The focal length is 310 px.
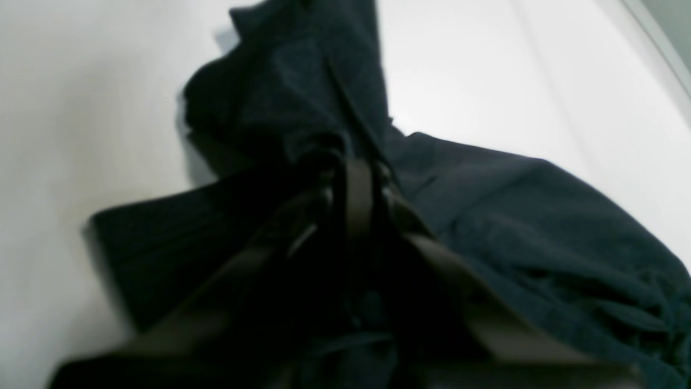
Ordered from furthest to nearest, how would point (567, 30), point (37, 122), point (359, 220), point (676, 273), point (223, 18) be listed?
1. point (567, 30)
2. point (676, 273)
3. point (223, 18)
4. point (37, 122)
5. point (359, 220)

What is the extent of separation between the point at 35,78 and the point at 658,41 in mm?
611

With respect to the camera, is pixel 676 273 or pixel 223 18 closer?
pixel 223 18

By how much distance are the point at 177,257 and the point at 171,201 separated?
24 mm

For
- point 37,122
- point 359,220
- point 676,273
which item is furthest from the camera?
point 676,273

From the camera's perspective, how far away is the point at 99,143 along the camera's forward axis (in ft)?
0.451

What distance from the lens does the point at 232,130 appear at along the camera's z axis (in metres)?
0.141

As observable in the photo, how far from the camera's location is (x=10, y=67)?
0.134 m

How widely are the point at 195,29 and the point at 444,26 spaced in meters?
0.181

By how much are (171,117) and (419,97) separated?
0.499ft

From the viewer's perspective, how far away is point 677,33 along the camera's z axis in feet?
1.284

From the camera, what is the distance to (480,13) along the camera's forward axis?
26.3 cm

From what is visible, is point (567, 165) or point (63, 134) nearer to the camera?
point (63, 134)

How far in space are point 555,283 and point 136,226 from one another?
0.235 meters

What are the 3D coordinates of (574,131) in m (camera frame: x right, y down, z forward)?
(0.197, -0.054, 0.260)

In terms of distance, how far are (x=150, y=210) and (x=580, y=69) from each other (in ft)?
1.216

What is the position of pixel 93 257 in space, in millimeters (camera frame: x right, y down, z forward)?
(-104, 26, 124)

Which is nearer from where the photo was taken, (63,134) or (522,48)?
(63,134)

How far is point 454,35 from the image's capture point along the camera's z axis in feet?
0.795

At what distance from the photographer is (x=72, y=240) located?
0.124 metres

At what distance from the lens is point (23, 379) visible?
0.351 feet

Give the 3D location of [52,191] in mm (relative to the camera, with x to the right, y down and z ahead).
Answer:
(-122, -1, 126)

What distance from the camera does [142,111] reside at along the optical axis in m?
0.148
